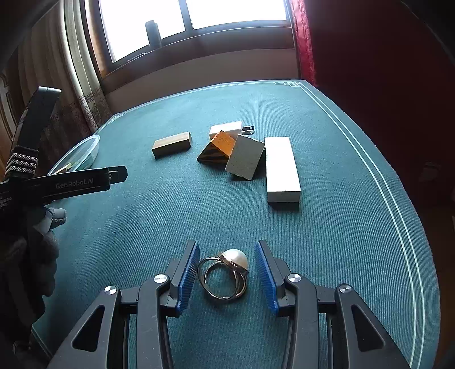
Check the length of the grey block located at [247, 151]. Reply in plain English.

around 0.042 m

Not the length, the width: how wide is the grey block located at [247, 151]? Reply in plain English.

Probably around 0.029 m.

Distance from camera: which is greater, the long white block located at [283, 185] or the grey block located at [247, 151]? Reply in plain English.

That's the grey block.

